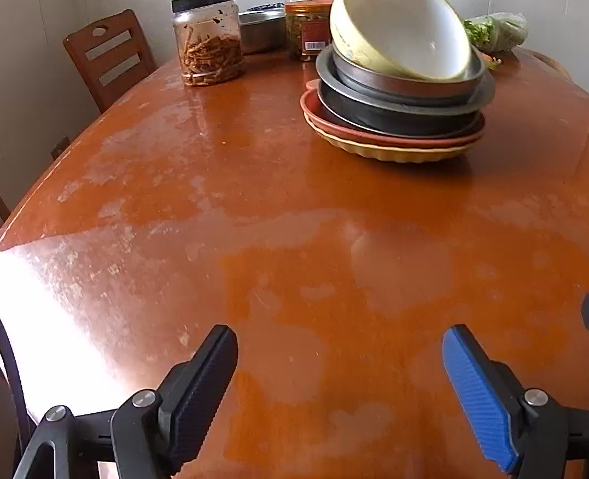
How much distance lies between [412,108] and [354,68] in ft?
0.156

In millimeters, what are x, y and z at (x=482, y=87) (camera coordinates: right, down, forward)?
(139, -117, 207)

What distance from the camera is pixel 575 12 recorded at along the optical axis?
811mm

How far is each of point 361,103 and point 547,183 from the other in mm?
175

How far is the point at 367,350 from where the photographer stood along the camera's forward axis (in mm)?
147

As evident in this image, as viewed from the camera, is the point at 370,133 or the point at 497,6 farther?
the point at 497,6

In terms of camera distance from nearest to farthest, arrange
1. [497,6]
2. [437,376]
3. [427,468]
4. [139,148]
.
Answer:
[427,468]
[437,376]
[139,148]
[497,6]

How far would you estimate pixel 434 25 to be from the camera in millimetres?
215

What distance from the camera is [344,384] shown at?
0.136 meters

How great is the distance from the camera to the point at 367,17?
19.8 centimetres

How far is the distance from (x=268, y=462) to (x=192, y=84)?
474mm

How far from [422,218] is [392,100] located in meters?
0.081

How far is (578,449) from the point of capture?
0.047 m

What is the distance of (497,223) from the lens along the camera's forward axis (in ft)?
0.639

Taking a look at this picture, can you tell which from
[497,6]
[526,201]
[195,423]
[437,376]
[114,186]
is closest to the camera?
[195,423]

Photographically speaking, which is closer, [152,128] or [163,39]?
[152,128]

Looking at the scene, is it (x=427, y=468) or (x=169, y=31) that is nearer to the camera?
(x=427, y=468)

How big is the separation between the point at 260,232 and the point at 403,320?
0.335ft

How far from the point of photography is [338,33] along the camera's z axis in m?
0.196

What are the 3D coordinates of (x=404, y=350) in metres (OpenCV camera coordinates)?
(0.050, 0.052, 0.144)

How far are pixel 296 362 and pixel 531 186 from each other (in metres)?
0.226

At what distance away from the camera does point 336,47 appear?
8.41 inches

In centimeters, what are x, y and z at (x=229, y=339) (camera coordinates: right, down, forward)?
(-2.3, 3.4, 10.9)
